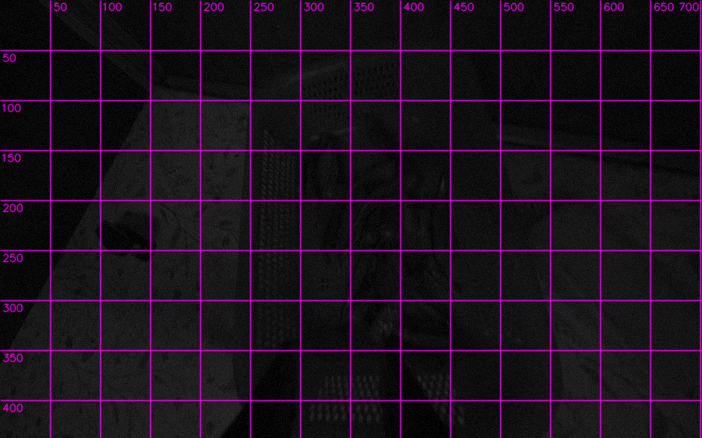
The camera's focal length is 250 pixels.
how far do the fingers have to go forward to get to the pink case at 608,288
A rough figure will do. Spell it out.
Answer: twelve centimetres
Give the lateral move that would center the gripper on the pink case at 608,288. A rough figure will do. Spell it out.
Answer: twenty-five centimetres right
